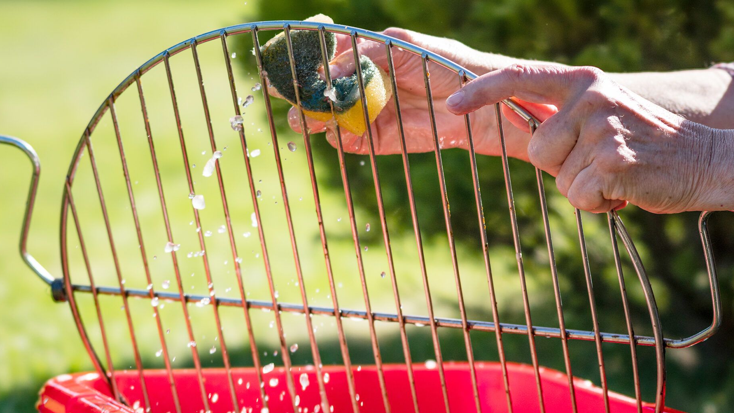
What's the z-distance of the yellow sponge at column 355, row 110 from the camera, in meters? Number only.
0.872
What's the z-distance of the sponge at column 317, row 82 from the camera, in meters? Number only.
0.854
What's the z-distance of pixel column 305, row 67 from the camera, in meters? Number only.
0.853
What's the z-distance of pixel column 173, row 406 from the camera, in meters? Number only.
1.037
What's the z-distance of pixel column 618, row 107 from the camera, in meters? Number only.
0.797
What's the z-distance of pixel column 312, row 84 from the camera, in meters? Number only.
0.853
